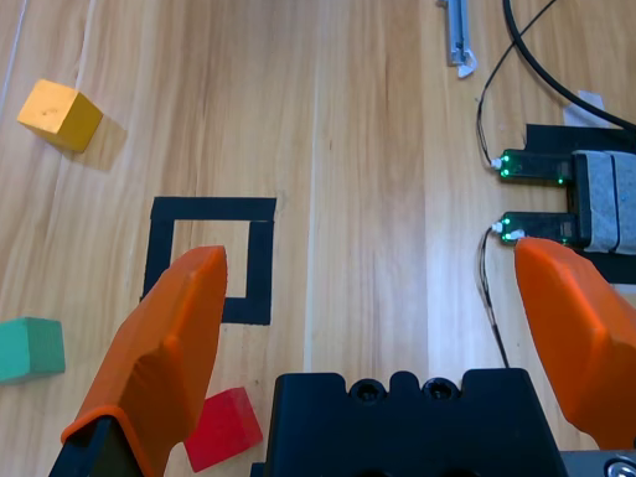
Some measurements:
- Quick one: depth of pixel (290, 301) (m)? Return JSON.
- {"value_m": 0.376}
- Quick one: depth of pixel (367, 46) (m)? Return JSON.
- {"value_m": 0.425}
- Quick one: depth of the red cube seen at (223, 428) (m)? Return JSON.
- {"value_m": 0.319}
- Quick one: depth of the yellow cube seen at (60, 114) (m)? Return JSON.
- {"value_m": 0.394}
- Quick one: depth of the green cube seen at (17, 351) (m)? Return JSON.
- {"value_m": 0.345}
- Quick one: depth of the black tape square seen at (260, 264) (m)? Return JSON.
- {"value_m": 0.385}
